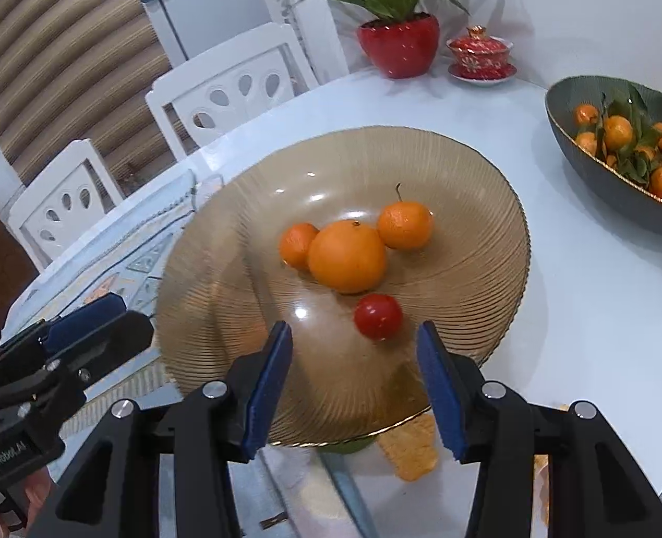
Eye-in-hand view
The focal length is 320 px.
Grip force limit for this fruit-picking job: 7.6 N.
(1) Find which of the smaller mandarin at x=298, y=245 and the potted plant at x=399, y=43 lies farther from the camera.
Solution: The potted plant
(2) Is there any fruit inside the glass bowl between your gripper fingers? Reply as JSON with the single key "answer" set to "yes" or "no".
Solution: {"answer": "yes"}
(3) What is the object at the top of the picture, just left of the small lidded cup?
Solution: It is a potted plant.
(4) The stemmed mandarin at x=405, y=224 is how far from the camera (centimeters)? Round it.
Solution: Around 23 centimeters
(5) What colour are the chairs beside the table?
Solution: The chairs are white.
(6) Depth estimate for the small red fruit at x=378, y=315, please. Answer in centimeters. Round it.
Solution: Around 21 centimeters
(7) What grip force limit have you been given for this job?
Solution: 7.6 N
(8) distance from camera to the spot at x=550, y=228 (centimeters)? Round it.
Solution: Around 24 centimeters
